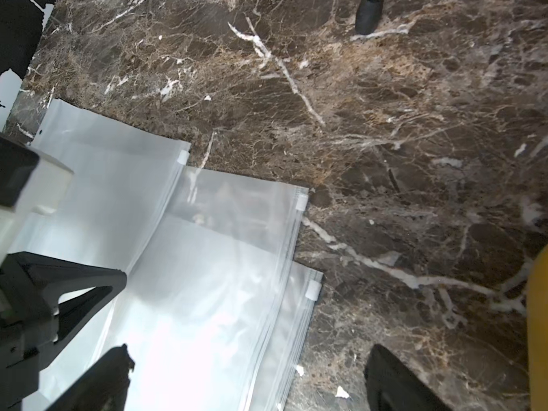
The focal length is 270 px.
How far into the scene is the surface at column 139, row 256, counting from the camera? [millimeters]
253 mm.
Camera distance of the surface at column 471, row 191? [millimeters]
180 mm.
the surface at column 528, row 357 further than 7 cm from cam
Yes.
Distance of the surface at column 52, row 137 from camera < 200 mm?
No.
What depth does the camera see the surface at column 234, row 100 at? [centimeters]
26.3 cm.
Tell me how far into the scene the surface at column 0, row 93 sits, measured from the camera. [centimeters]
46.1 cm.
